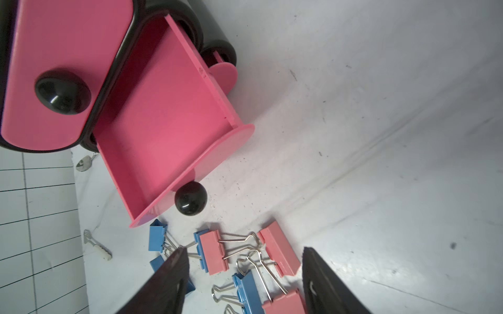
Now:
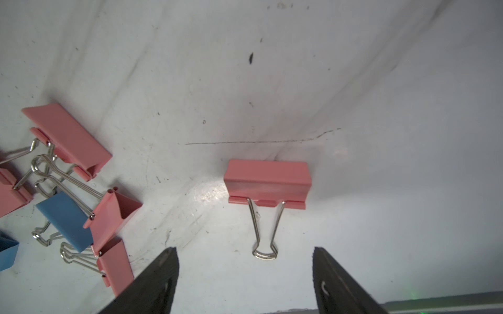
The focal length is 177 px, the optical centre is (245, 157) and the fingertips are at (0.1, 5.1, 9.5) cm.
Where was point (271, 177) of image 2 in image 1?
out of view
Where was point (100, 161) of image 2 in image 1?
[298, 269]
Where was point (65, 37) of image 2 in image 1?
[298, 191]
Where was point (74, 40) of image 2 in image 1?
[304, 194]
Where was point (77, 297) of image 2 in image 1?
out of view
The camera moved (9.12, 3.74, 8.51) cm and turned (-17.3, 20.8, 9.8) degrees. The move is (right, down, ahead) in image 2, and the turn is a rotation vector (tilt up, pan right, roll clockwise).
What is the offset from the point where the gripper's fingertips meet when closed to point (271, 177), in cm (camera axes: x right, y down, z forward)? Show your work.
Same point in image 1: out of view, so can't triangulate
Depth ≈ 9.8 cm
Right of the camera = (x − centre x) × depth / focal length = (271 − 245) × 9.8 / 177 = 1.4 cm
Down from the camera = (y − centre y) × depth / focal length = (177 − 157) × 9.8 / 177 = 1.1 cm
Offset = (right, down, depth) − fingertips = (1.4, 1.1, 9.8) − (0.1, 5.1, 9.5) = (1.3, -4.0, 0.3) cm
Would closing now pinch that exact spot? no
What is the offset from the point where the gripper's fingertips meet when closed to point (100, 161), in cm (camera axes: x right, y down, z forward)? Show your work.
Same point in image 1: (298, 269)
Lens distortion: small
With the camera's turn undone = (298, 269) rotated by (17.3, -20.8, -9.8) degrees = (241, 197)
Shift in x = 241 − 100 = 141 px
Pixels from centre = 241 − 245 = -4 px
Depth = (focal length × move right − pixels from centre × move ahead) / shift = (177 × 9.12 − (-4) × 8.51) / 141 = (1614.24 − (-34.04)) / 141 = 1648.28 / 141 = 11.7 cm
Right of the camera = (x − centre x) × depth / focal length = (100 − 245) × 11.7 / 177 = -9.6 cm
Down from the camera = (y − centre y) × depth / focal length = (161 − 157) × 11.7 / 177 = 0.3 cm
Offset = (right, down, depth) − fingertips = (-9.6, 0.3, 11.7) − (0.1, 5.1, 9.5) = (-9.7, -4.8, 2.2) cm
Would closing now pinch that exact spot? no
